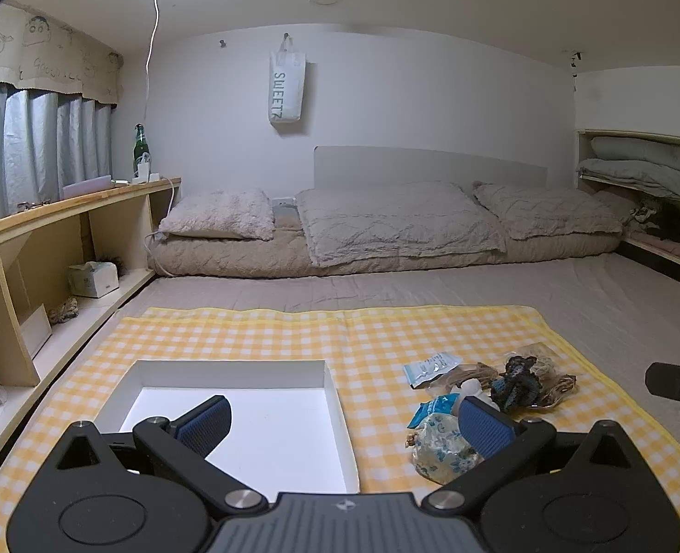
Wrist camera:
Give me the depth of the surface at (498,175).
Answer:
1.464 metres
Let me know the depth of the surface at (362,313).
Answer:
0.789 metres
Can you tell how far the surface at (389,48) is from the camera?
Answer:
1.224 metres
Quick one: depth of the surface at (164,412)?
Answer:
0.426 metres
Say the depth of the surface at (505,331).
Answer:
0.685 metres
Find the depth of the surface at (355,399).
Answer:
0.494 metres
